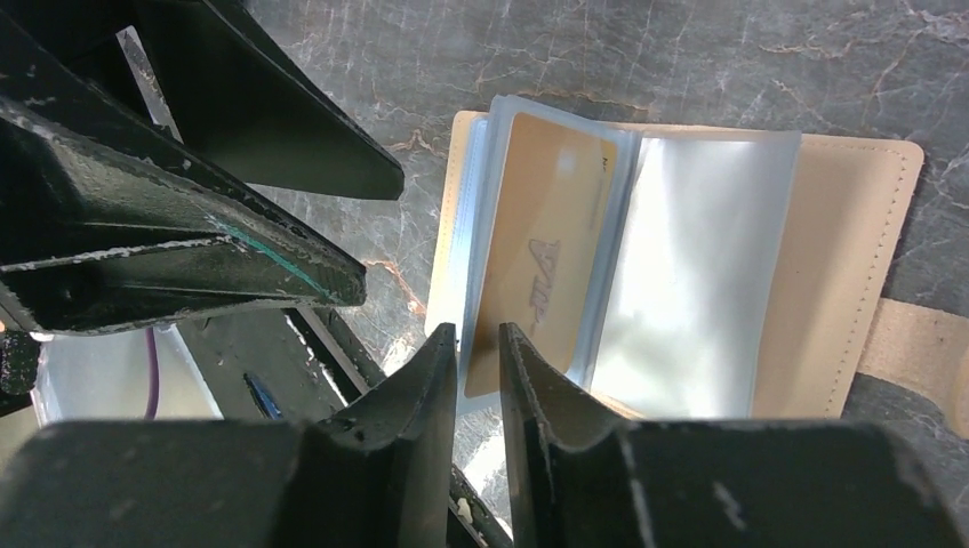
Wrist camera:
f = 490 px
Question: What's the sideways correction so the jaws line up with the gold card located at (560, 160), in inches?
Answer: 0.9in to the right.

